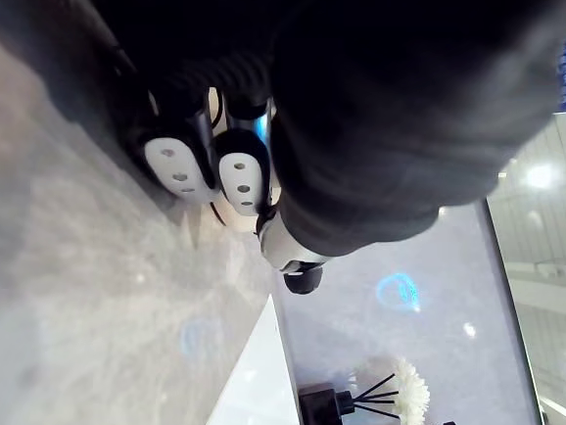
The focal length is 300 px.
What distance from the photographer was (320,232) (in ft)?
0.29

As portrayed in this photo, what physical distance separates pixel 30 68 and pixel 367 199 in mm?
79

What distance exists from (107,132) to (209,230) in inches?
2.89

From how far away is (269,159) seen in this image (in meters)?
0.11

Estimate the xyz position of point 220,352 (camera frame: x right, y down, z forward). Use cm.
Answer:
(-3.0, 6.9, 14.5)

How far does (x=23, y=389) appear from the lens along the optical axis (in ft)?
0.18

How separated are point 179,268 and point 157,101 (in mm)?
62

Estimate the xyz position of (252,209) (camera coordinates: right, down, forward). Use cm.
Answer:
(-1.2, -0.1, 12.4)

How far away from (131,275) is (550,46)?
10.5 cm

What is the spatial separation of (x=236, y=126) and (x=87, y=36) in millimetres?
46

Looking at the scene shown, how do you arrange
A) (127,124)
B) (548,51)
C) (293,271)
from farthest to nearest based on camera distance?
(293,271) > (127,124) > (548,51)

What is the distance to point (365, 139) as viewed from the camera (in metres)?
0.06

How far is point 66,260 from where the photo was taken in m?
0.07

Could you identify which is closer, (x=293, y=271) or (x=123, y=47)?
(x=123, y=47)

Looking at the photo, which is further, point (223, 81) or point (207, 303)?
point (207, 303)

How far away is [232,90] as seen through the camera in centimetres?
8.6

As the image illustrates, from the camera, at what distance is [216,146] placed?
0.329 feet

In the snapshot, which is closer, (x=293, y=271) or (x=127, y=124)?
(x=127, y=124)

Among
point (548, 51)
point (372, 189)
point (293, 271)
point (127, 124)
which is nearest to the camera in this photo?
point (548, 51)

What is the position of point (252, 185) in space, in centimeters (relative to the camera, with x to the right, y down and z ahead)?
(-1.1, -1.0, 11.0)

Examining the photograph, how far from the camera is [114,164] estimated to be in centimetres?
8.9

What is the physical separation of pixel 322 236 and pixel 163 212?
0.199 feet

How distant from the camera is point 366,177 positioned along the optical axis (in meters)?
0.06
